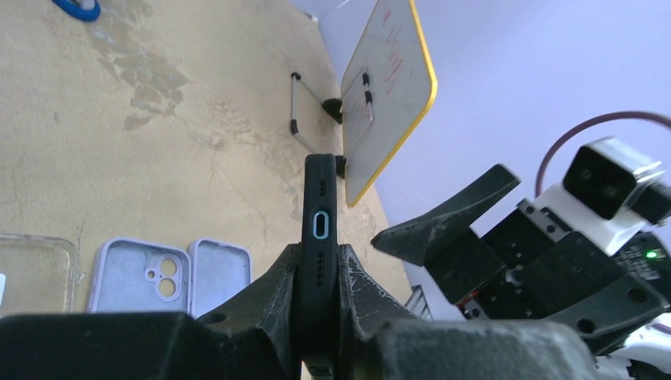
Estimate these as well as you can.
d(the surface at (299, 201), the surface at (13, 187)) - 331 millimeters
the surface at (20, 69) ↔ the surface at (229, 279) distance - 241 millimeters
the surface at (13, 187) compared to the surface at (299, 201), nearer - the surface at (13, 187)
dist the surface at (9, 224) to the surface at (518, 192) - 772 millimeters
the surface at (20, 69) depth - 251 millimeters
